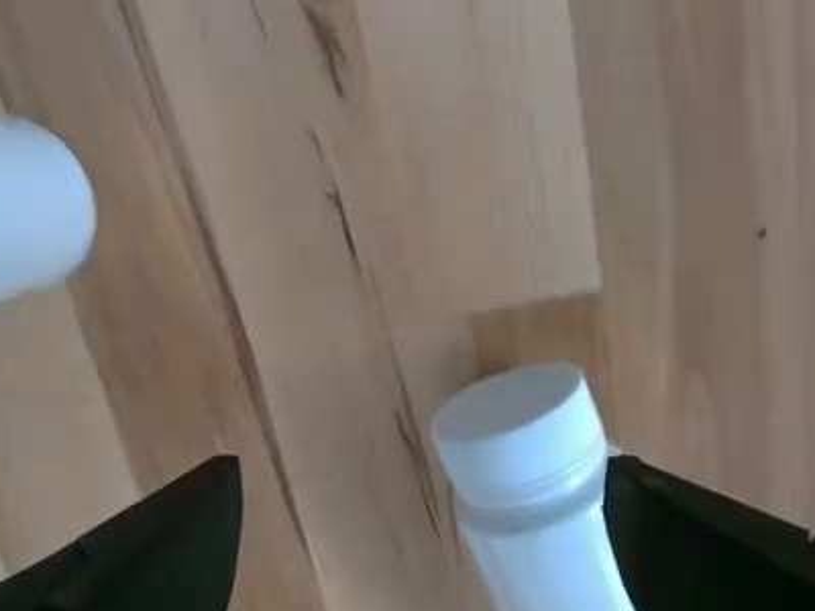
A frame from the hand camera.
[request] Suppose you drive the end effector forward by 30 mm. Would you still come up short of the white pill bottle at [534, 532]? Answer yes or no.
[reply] no
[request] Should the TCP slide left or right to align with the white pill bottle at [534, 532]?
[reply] right
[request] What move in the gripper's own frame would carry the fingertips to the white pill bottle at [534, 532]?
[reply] right by 23 mm; down by 24 mm; forward by 20 mm
